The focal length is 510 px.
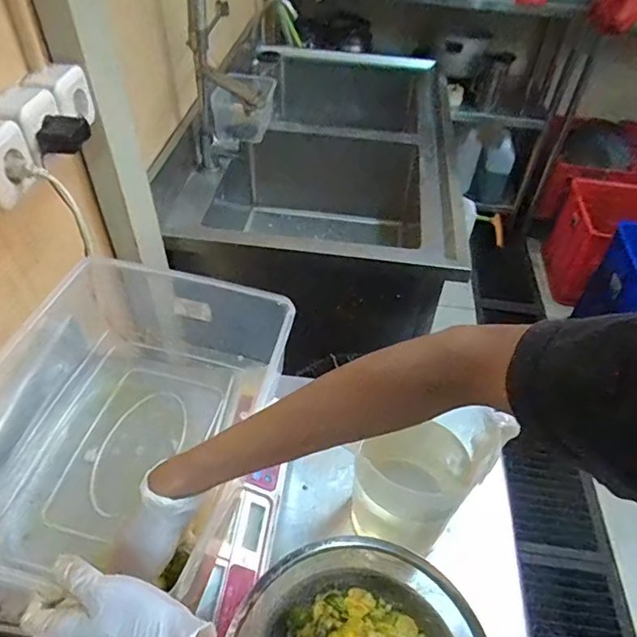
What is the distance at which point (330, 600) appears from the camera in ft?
1.682

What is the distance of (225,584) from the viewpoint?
1.816 feet

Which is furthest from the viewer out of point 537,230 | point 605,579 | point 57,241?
point 537,230

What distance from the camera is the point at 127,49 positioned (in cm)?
103.9

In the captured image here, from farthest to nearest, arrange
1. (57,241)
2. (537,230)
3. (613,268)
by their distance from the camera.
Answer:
(537,230), (613,268), (57,241)

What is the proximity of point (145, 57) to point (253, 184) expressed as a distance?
1.902 feet

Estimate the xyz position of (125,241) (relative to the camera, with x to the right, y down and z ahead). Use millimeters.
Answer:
(-346, -137, 915)

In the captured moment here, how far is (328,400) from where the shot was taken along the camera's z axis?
378mm

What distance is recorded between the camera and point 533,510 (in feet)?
2.147

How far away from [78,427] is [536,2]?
210.9 cm

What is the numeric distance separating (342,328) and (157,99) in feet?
2.177

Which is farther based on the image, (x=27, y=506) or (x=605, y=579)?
(x=605, y=579)

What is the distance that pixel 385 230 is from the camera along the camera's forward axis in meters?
1.633

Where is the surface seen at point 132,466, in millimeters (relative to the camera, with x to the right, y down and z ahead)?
(-220, 175, 604)

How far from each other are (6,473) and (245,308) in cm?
32.8

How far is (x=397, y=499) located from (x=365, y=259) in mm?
624

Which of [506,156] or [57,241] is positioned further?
[506,156]

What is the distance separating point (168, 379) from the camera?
2.270ft

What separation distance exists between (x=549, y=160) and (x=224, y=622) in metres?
2.287

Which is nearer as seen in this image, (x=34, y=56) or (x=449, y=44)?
(x=34, y=56)

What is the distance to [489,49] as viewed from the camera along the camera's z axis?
202.7 cm

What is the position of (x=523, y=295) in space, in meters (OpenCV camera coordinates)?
(1.076, -0.121, 2.689)

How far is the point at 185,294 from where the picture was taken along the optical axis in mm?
667
